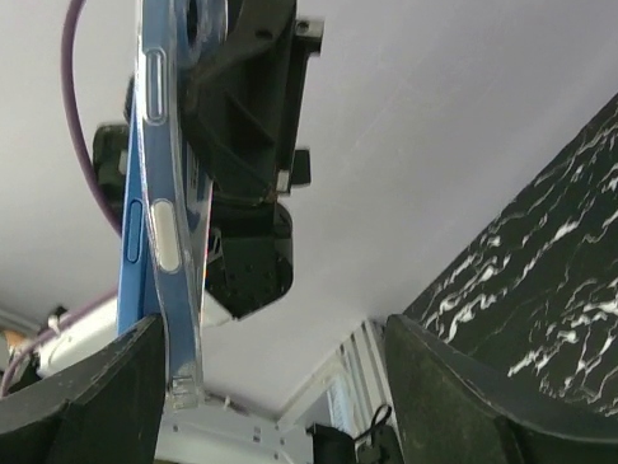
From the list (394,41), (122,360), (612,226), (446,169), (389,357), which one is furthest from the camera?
(446,169)

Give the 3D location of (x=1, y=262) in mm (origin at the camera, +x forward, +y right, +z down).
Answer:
(742, -476, 47)

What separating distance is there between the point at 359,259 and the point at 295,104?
22.05 inches

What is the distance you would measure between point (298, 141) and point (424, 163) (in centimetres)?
18.1

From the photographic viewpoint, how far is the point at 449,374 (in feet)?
0.307

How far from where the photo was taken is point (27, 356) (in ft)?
1.379

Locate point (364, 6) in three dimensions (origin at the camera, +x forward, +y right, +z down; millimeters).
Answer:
(608, 65, -268)

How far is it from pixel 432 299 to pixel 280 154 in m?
0.553

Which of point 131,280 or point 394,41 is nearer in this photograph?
point 131,280

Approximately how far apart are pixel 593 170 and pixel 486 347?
9.63 inches

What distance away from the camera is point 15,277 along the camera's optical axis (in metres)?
0.757

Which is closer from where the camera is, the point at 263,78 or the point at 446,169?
the point at 263,78

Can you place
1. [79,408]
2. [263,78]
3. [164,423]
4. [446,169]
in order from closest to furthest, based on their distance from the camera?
1. [79,408]
2. [263,78]
3. [164,423]
4. [446,169]

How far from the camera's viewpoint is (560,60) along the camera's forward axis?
65.7 cm

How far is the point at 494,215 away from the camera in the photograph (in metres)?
0.716

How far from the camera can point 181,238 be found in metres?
0.127

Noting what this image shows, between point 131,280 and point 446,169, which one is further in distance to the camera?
point 446,169

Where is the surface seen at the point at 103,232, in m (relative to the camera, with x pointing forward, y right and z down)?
(0.729, -0.307, 0.000)

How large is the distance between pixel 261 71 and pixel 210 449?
1.296 ft

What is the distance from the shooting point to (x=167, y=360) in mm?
133

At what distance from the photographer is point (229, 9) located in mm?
241

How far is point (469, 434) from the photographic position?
0.078m

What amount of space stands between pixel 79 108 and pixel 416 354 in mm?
646
